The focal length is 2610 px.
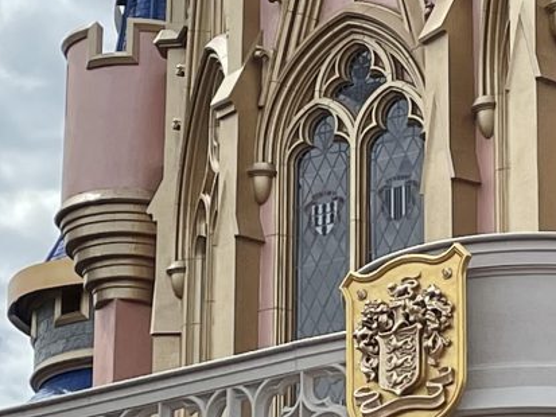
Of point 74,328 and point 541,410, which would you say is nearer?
point 541,410

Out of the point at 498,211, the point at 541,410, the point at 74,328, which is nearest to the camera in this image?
the point at 541,410

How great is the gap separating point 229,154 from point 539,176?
12.1ft

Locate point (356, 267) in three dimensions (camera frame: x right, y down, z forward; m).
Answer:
(0.56, 0.42, 18.88)

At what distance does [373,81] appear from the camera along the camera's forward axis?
19.6 m

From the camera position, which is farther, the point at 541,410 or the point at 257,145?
the point at 257,145

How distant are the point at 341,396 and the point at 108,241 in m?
7.85

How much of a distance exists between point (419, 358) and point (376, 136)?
7.65m

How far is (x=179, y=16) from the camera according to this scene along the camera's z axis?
877 inches

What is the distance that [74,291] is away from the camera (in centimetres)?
3353

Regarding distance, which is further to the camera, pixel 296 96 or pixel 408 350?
pixel 296 96

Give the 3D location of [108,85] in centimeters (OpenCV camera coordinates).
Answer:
(-148, -108, 2292)

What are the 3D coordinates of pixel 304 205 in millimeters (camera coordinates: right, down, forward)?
(203, -25, 19710)

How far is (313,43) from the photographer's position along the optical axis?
19896 millimetres

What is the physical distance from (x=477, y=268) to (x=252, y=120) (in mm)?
8247

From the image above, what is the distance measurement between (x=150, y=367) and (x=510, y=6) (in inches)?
236

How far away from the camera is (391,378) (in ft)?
39.1

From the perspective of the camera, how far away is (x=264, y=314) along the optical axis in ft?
64.2

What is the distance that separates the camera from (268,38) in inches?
799

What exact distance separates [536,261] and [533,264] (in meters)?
0.02

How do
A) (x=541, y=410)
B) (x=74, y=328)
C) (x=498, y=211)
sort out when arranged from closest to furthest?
(x=541, y=410) < (x=498, y=211) < (x=74, y=328)

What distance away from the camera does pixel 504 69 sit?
18.4 meters

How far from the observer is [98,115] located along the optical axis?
74.9 ft
